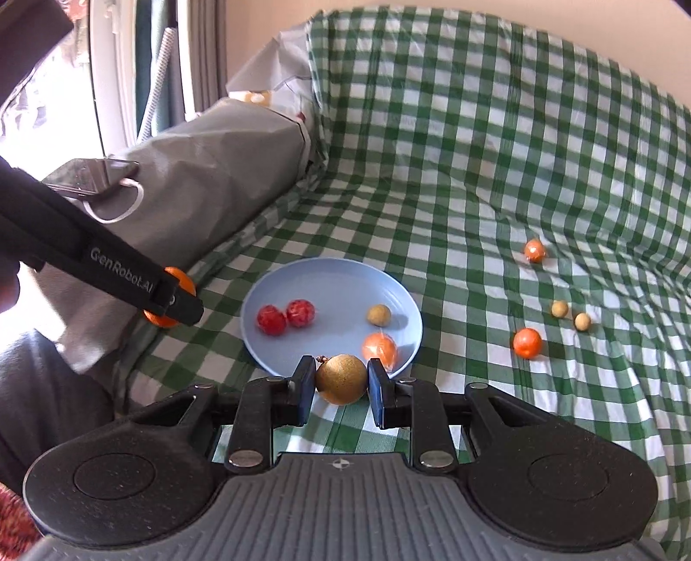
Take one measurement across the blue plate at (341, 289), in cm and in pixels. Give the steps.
Physical size ≈ 19.6 cm
Edges: (240, 317), (420, 317)
Apparent size = 420 - 240 = 180 px
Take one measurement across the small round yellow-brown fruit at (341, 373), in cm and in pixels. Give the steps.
Physical size ≈ 2.1 cm
Edges: (341, 354), (341, 404)
Apparent size = 404 - 354 = 50 px
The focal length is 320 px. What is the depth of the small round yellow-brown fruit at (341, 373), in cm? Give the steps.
Distance = focal length · physical size / apparent size = 320 · 2.1 / 50 = 13.4 cm
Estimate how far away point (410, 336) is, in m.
0.340
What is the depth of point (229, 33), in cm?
76.8
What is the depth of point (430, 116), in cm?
57.1
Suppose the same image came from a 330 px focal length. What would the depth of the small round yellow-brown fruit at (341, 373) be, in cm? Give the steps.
Distance = focal length · physical size / apparent size = 330 · 2.1 / 50 = 13.9 cm
